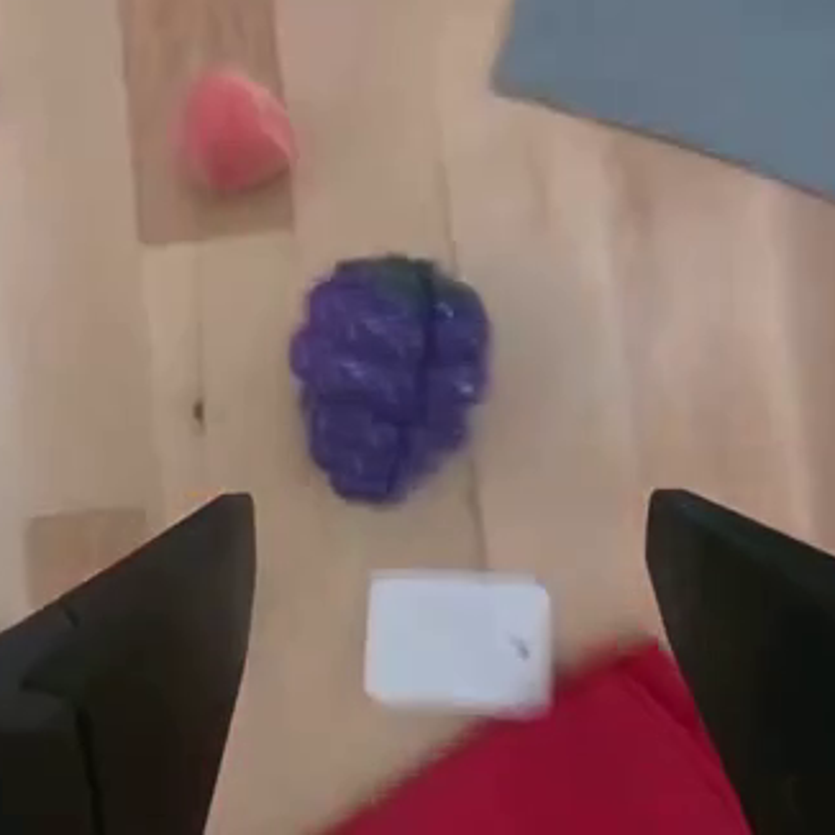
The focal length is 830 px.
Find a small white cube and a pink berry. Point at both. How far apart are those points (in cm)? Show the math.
Small white cube: pixel (454, 644), depth ~ 22.5 cm
Pink berry: pixel (234, 131), depth ~ 21.3 cm
Difference in the image plane ~ 14.7 cm
Depth difference = 22.5 - 21.3 = 1.2 cm
Total distance = sqrt(difference in the image plane**2 + depth difference**2) = sqrt(14.7**2 + 1.2**2) = 14.7 cm
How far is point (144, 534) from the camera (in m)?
0.237
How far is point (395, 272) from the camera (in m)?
0.193
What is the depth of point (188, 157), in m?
0.236
